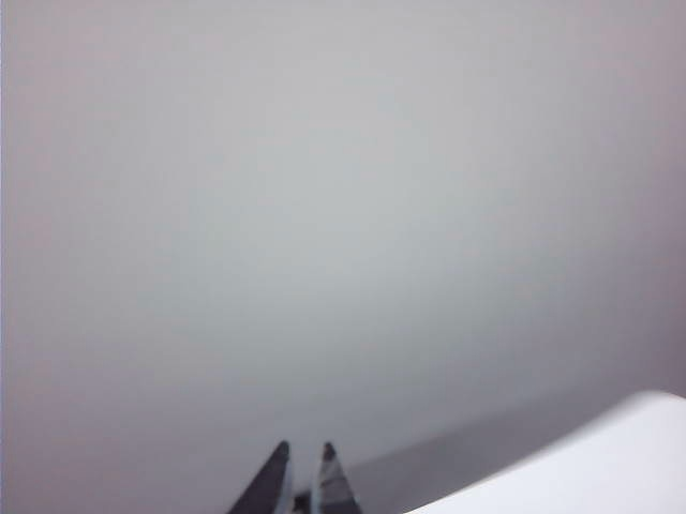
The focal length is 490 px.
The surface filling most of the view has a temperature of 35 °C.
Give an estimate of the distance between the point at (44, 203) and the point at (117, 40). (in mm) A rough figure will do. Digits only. 218
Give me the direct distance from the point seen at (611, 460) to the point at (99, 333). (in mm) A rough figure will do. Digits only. 674
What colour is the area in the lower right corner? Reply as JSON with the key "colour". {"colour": "white"}
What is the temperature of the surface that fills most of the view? The surface has a temperature of 35 °C.
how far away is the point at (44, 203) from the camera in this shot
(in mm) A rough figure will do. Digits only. 603
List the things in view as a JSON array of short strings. ["plain blurry surface", "bright area", "two gripper fingers"]
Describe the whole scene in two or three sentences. A plain, blurry grey surface fills most of the view, with darker shading towards the bottom and sides. A bright white area with a soft edge cuts across the lower right corner. The dark tips of two gripper fingers show at the bottom edge.
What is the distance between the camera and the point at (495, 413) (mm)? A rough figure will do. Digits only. 982
